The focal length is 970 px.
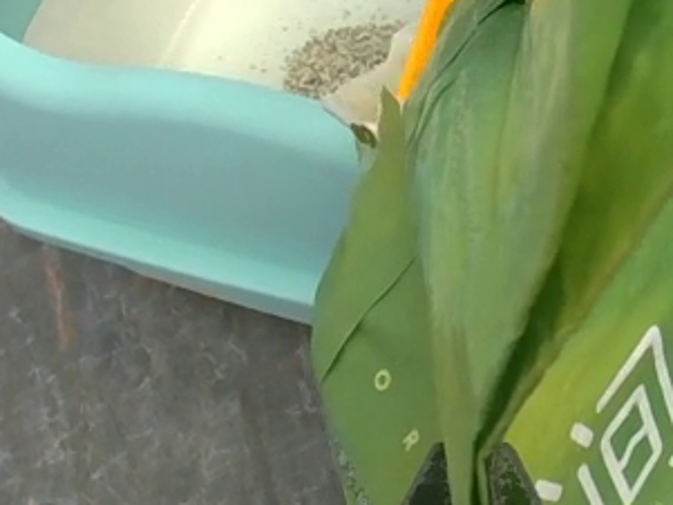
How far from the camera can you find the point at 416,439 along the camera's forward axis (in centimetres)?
16.5

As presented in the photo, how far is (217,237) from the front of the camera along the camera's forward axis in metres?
0.365

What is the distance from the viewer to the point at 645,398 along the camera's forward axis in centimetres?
17.5

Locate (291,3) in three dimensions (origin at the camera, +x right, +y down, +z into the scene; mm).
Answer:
(-22, -139, 567)

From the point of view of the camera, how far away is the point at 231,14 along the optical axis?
1.887 ft

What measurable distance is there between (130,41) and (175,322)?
15.4cm

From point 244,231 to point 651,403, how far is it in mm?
201

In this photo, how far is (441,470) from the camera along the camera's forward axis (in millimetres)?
128

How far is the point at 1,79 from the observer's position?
14.31 inches

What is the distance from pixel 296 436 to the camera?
430 mm

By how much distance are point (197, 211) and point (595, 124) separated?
24.3cm

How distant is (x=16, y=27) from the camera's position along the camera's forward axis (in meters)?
0.470

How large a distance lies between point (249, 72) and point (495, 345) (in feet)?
1.422

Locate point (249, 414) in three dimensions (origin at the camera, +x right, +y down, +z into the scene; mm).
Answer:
(-38, 74, 444)

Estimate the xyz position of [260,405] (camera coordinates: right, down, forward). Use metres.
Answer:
(-0.033, 0.070, 0.445)

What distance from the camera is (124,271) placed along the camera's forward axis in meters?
0.514
